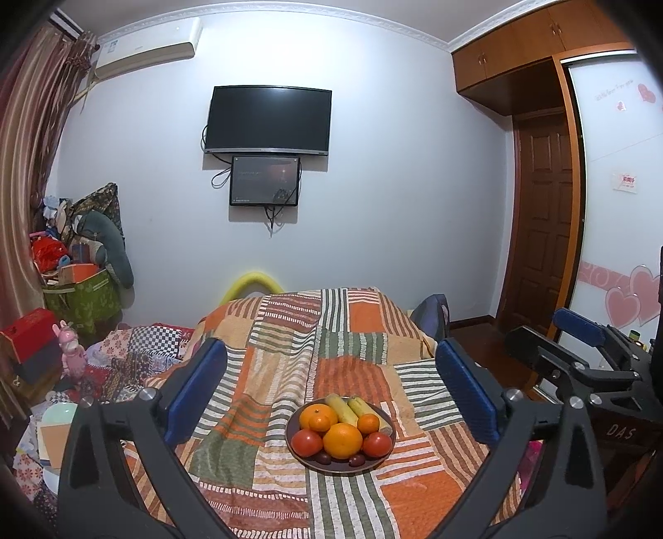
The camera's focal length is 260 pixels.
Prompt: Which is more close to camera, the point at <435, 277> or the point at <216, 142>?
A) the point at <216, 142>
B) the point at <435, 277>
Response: A

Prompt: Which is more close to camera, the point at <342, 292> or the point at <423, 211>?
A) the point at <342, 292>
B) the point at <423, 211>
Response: A

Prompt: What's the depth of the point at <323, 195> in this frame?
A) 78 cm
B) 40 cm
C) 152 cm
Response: C

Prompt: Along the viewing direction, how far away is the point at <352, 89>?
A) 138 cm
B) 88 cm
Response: A

